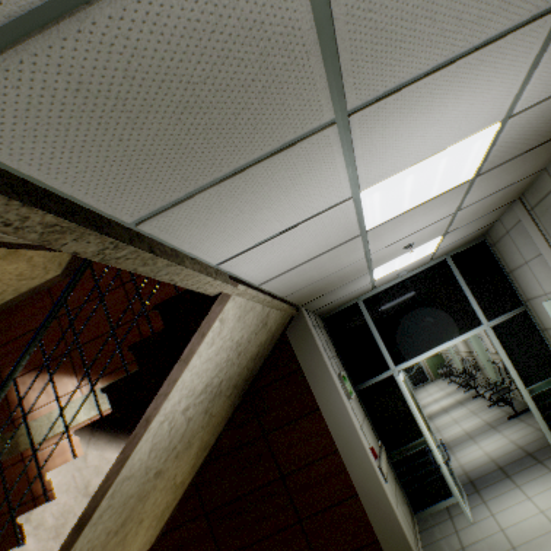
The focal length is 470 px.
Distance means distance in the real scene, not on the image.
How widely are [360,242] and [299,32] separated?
2.86 metres

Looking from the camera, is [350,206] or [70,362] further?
[70,362]

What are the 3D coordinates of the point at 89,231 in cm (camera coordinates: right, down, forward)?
(-65, -17, 169)

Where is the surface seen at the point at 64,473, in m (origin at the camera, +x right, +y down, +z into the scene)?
(-1.37, 1.28, 3.29)

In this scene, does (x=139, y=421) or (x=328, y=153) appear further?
(x=139, y=421)

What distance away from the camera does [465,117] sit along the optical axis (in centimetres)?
236

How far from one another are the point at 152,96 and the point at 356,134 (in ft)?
3.37

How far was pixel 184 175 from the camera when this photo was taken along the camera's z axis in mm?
1769

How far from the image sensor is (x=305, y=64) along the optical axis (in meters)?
1.43

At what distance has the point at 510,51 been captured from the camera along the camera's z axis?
189 centimetres

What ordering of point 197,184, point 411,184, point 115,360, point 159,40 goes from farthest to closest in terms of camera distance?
1. point 115,360
2. point 411,184
3. point 197,184
4. point 159,40

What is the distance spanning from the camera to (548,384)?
6.80m

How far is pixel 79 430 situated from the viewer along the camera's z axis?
10.9ft

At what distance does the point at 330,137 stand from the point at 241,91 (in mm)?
632

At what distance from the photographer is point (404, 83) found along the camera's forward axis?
181cm

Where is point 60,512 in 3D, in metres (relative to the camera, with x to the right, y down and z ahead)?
(-1.38, 1.52, 3.26)

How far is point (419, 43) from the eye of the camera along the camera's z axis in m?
1.56

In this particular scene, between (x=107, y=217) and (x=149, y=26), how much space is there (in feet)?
3.04

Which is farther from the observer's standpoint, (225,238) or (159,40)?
(225,238)

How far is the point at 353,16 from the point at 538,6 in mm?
886

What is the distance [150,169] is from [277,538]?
5125mm

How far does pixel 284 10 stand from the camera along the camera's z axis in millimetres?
1186

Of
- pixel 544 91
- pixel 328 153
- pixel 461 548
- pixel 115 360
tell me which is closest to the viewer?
pixel 328 153
